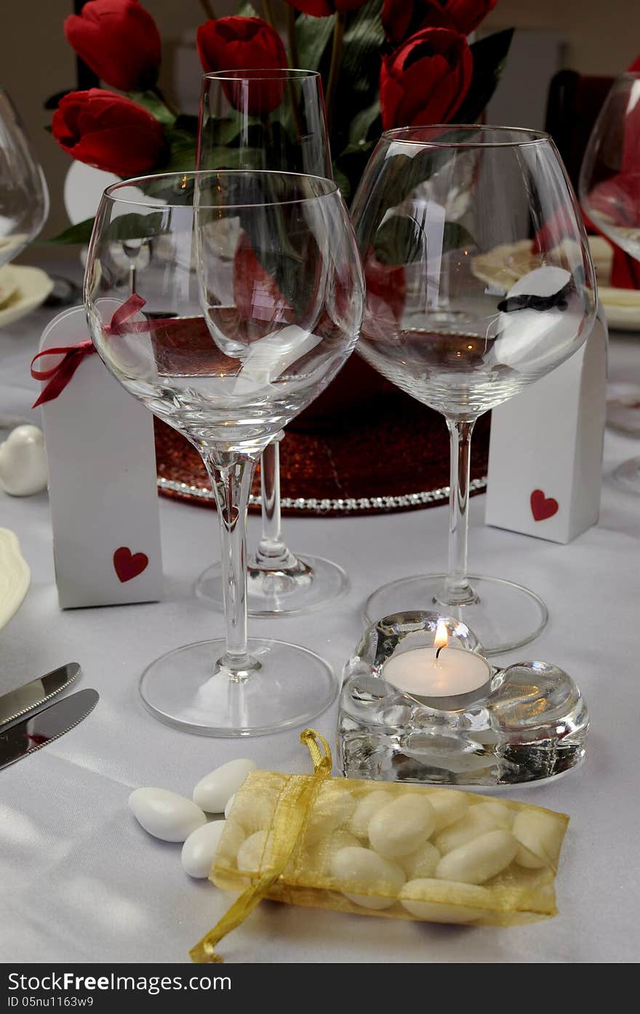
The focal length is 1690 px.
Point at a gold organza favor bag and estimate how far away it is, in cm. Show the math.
Location: (382, 851)
Opposite edges: (221, 842), (556, 860)
Size in the image = √((556 − 221)² + (860 − 842)²) = 335 px
Real size ≈ 10.4 cm
Depth = focal length × real size / size in the image = 1690 × 10.4 / 335 = 52.5 cm
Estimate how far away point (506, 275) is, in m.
0.658
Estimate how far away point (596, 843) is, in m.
0.559
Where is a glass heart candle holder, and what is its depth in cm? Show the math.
Location: (454, 709)
Opposite edges: (342, 688), (585, 735)
Size in the image = √((585 − 342)² + (735 − 688)²) = 248 px
Real size ≈ 8.5 cm
Depth = focal length × real size / size in the image = 1690 × 8.5 / 248 = 57.9 cm
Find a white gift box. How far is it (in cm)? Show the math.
Location: (100, 480)
Opposite edges: (77, 306), (118, 605)
Size in the image = √((118 − 77)² + (605 − 306)²) = 302 px
Real size ≈ 12.8 cm
Depth = focal length × real size / size in the image = 1690 × 12.8 / 302 = 71.6 cm
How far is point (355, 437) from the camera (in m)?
0.896
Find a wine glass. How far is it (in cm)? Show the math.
Location: (226, 385)
Opposite edges: (218, 174), (238, 734)
Size in the image = √((238 − 218)² + (734 − 174)²) = 560 px
Real size ≈ 19.7 cm
Depth = focal length × real size / size in the image = 1690 × 19.7 / 560 = 59.5 cm
